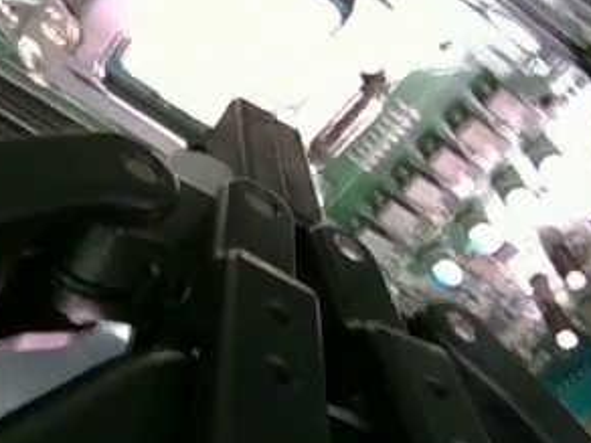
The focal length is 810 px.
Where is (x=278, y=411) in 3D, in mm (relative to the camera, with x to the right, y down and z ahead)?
(-2, 18, 77)

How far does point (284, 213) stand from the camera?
12.2cm

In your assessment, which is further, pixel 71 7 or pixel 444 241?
pixel 444 241

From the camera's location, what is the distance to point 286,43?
0.194 meters

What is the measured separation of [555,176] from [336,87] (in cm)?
6.5

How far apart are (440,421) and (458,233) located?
154 millimetres

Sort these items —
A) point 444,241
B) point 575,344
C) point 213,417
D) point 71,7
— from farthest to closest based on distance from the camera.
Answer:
1. point 575,344
2. point 444,241
3. point 71,7
4. point 213,417

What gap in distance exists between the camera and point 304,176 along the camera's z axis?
0.141 meters

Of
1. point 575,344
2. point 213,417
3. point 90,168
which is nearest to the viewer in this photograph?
point 213,417

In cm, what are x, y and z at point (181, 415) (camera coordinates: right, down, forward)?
(-1.1, 1.9, 7.9)

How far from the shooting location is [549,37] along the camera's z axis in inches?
8.14

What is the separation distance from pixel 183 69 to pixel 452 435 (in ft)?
0.431

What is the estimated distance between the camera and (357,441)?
9.1 cm

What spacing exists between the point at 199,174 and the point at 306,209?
0.059 feet

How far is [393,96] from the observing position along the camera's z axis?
0.701 feet

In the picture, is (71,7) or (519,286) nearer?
(71,7)

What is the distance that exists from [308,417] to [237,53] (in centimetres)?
13.1

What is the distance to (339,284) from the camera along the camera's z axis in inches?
4.50

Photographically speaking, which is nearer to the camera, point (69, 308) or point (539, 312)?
point (69, 308)

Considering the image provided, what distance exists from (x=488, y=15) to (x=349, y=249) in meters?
0.103

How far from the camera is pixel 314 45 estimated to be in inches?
7.70

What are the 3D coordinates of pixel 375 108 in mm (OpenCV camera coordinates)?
(20, -29, 209)

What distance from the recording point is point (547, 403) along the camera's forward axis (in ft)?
0.373
